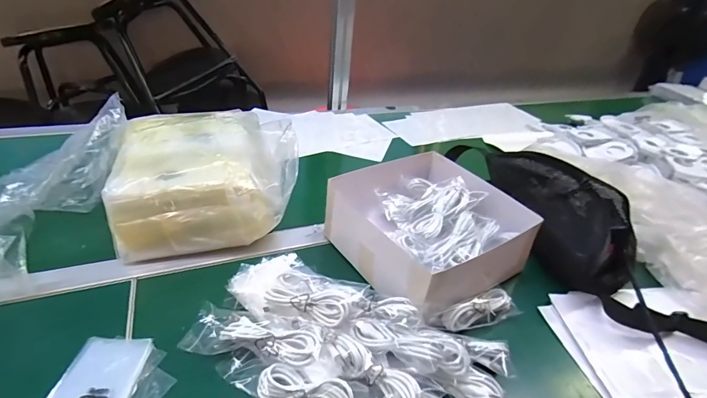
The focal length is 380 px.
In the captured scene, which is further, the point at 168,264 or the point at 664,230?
the point at 664,230

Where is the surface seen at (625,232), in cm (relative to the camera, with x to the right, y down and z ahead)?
(36.4, 4.4, 51.0)

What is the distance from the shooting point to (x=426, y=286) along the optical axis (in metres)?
0.400

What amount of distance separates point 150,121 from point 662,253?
2.459 ft

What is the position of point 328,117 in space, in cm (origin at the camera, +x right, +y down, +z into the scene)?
(-6.0, -19.6, 91.3)

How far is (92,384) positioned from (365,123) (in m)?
0.724

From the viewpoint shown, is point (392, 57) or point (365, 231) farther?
point (392, 57)

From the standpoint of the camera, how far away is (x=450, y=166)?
587 mm

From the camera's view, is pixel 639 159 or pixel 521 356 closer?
pixel 521 356

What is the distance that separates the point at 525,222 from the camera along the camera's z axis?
0.490 metres

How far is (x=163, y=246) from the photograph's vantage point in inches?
18.65

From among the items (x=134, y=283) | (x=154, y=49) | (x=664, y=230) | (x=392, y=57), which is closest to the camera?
(x=134, y=283)

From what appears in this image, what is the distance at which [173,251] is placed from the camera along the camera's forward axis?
483 mm

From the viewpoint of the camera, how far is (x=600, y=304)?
47.1 cm

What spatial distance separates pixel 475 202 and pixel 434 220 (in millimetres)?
67

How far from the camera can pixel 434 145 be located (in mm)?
852

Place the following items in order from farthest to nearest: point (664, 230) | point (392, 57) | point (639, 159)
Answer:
point (392, 57)
point (639, 159)
point (664, 230)

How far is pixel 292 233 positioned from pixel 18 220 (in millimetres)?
327

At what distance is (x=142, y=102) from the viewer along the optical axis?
1.233 metres

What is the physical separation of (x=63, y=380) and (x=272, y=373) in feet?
0.631

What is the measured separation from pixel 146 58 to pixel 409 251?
5.025 ft

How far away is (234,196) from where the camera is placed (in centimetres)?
45.6

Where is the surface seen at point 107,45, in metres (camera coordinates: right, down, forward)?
(-0.833, -0.521, 1.291)
